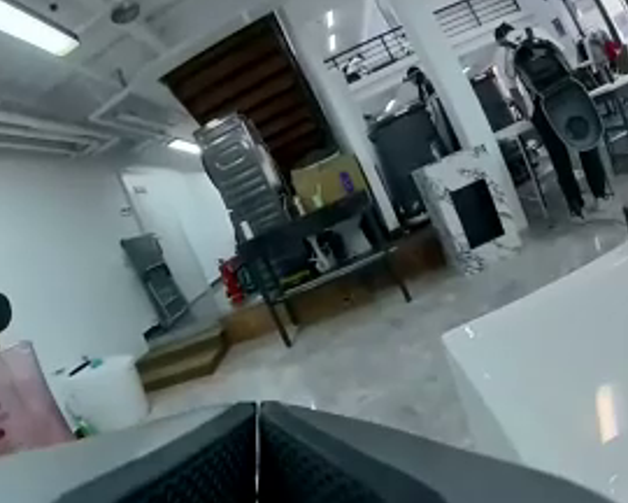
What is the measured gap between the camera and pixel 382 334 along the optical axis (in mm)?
2138

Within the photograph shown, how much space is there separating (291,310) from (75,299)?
2056 millimetres

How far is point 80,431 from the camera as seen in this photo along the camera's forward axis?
2030mm

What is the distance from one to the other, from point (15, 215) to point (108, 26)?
186.8 centimetres

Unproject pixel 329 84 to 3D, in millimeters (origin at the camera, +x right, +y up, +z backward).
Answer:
(154, 1430, -2873)

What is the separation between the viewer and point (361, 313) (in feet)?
8.49

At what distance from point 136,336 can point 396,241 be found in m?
2.79

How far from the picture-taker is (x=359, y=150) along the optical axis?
290.9 cm

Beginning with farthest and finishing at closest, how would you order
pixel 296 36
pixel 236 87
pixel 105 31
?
pixel 236 87 → pixel 296 36 → pixel 105 31

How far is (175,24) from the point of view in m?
2.59

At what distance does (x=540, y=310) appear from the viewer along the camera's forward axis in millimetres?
634

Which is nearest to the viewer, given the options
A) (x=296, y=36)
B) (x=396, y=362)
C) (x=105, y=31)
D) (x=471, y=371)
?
(x=471, y=371)

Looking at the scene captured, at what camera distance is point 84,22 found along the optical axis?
179.7cm

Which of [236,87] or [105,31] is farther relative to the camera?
[236,87]

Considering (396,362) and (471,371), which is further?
(396,362)

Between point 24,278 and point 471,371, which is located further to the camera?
point 24,278

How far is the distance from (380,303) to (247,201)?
1.47 m

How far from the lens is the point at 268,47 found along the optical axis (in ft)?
10.66

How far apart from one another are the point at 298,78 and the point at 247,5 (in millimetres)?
1190

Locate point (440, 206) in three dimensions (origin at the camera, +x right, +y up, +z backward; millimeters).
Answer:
(850, 297, -2319)

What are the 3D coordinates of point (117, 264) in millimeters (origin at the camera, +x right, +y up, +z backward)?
(-2186, -160, -3563)

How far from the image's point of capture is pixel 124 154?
424.8cm

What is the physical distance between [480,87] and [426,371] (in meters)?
2.52
